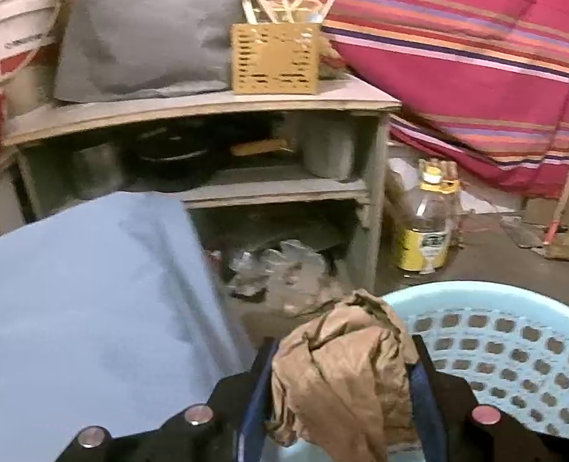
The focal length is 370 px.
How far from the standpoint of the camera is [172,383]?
0.685 feet

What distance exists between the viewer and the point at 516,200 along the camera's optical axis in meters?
1.33

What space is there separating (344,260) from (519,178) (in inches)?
31.00

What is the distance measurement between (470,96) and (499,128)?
0.558ft

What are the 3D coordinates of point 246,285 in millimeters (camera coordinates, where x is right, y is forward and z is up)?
(-97, 925, -136)

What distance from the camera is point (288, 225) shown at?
1010mm

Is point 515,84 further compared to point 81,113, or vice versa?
point 515,84

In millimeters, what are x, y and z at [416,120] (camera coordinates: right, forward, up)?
(393, 1051, 344)

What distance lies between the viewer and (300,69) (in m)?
0.61

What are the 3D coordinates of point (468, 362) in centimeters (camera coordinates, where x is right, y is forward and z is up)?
(15.5, 27.4, -11.3)

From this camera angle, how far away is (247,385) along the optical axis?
88mm

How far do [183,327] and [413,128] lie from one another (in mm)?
1020

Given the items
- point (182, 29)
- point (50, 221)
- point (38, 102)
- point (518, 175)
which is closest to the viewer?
point (50, 221)

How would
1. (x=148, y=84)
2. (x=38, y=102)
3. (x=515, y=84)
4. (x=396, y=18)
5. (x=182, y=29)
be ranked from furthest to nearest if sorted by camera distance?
(x=515, y=84) > (x=396, y=18) > (x=38, y=102) > (x=148, y=84) > (x=182, y=29)

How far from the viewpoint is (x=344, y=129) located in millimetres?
711

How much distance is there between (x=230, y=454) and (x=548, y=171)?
1.53 meters

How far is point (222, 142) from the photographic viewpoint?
30.48 inches

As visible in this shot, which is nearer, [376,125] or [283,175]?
[376,125]

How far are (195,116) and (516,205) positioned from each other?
1301mm

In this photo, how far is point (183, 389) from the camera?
205mm

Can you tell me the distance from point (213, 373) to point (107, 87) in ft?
2.44

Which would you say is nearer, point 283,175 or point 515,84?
point 283,175

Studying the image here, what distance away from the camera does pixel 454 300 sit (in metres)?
0.25
